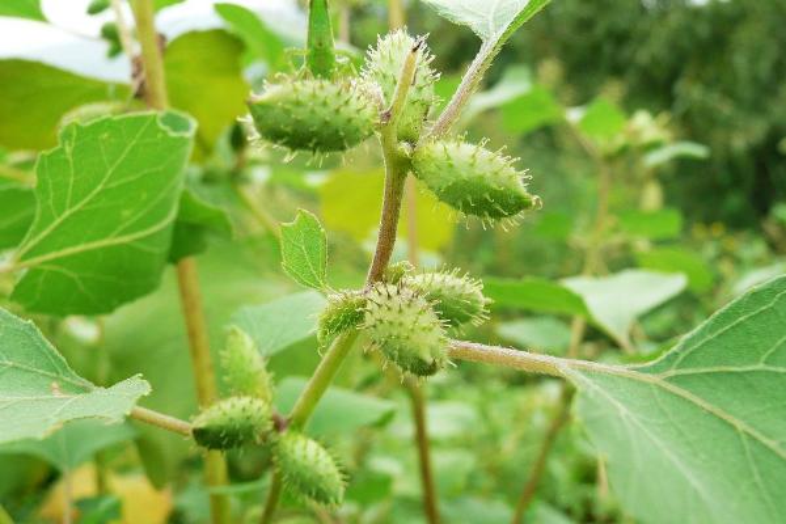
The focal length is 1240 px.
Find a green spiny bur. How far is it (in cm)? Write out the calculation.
Pixel: (473, 178)
Edge pixels: (413, 153), (533, 206)
Span in pixels = √((533 − 413)² + (206 − 153)²) = 131 px
Real span ≈ 2.1 cm
Distance from the camera = focal length × real span ÷ span in pixels = 1240 × 2.1 ÷ 131 = 19.9 cm
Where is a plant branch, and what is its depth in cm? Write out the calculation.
Pixel: (375, 269)
Edge pixels: (269, 520), (418, 41)
Span in pixels = √((418 − 269)² + (520 − 41)²) = 502 px
Real span ≈ 8.0 cm
Distance from the camera = focal length × real span ÷ span in pixels = 1240 × 8.0 ÷ 502 = 19.8 cm
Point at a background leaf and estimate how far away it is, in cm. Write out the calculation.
Pixel: (104, 212)
Edge pixels: (49, 312), (164, 113)
Span in pixels = √((164 − 49)² + (312 − 113)²) = 230 px
Real span ≈ 4.6 cm
Distance from the camera = focal length × real span ÷ span in pixels = 1240 × 4.6 ÷ 230 = 24.8 cm
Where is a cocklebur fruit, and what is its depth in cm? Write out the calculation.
Pixel: (315, 114)
Edge pixels: (250, 113), (377, 114)
Span in pixels = √((377 − 250)² + (114 − 113)²) = 127 px
Real span ≈ 1.9 cm
Distance from the camera = focal length × real span ÷ span in pixels = 1240 × 1.9 ÷ 127 = 18.6 cm
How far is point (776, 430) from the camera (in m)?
0.189
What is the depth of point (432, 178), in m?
0.195
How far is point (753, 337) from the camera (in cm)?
20.0
